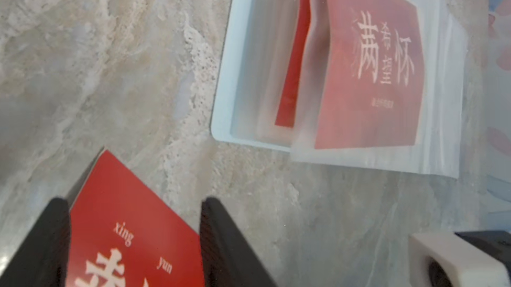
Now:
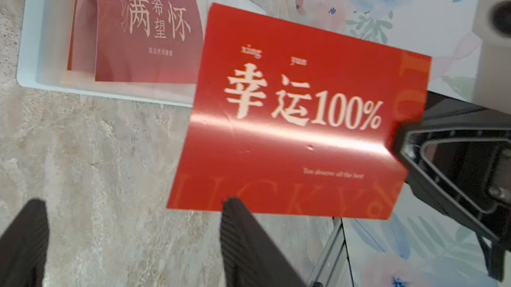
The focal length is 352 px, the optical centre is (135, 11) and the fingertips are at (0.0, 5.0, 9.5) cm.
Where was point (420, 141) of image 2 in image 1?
out of view
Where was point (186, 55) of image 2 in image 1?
[406, 107]
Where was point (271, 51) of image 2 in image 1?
out of view
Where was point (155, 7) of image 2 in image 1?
[384, 37]
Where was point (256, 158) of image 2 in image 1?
out of view
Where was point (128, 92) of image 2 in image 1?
[338, 157]
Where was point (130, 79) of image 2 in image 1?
[350, 144]
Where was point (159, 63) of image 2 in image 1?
[380, 119]
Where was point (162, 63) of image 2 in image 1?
[383, 119]
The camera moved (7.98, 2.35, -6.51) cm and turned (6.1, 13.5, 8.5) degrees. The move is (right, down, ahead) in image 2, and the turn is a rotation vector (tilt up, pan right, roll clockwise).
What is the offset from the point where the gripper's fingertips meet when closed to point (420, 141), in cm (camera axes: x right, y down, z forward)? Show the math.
In image 1: out of view, so can't triangulate
Depth ~ 19.1 cm
Right of the camera ~ 15.5 cm
Down from the camera ~ 6.6 cm
Offset = (right, down, depth) - fingertips = (15.5, 6.6, 19.1) - (0.0, 5.0, 9.5) = (15.5, 1.6, 9.6) cm
If I closed now, would that point be between the fingertips? no
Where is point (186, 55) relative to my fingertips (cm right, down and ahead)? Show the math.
In image 1: (406, 107)
Lens distortion: small
Without the rotation = (406, 107) rotated by (-6.1, -13.5, -8.5) degrees = (310, 101)
Parallax in x = 310 - 186 = 124 px
Pixels from centre = 310 - 135 = 175 px
Depth = (focal length * move right - pixels from centre * move ahead) / parallax = (352 * 7.98 - 175 * (-6.51)) / 124 = (2808.96 - (-1139.25)) / 124 = 3948.21 / 124 = 31.8 cm
Right of the camera ~ 4.6 cm
Down from the camera ~ 3.7 cm
Offset = (right, down, depth) - fingertips = (4.6, 3.7, 31.8) - (0.0, 5.0, 9.5) = (4.6, -1.3, 22.3) cm
If I closed now, would that point be between the fingertips? no
